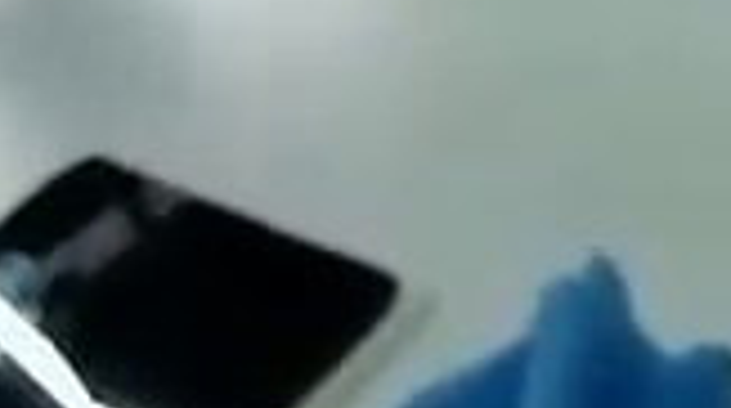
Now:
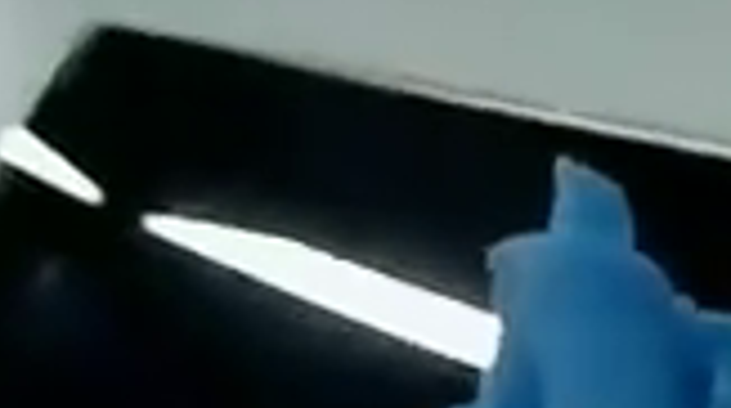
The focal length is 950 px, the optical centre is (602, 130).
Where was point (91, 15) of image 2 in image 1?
[91, 151]
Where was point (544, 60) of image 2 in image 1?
[302, 215]
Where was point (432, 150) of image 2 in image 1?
[229, 242]
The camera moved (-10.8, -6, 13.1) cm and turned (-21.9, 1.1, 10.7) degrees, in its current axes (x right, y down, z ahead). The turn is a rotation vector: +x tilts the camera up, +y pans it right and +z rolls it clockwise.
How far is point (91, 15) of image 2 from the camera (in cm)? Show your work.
In image 1: (91, 151)
Lens distortion: too large to triangulate
Estimated depth ~ 25.7 cm
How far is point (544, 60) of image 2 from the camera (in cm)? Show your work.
In image 1: (302, 215)
Lens distortion: too large to triangulate
Estimated depth ~ 19.2 cm
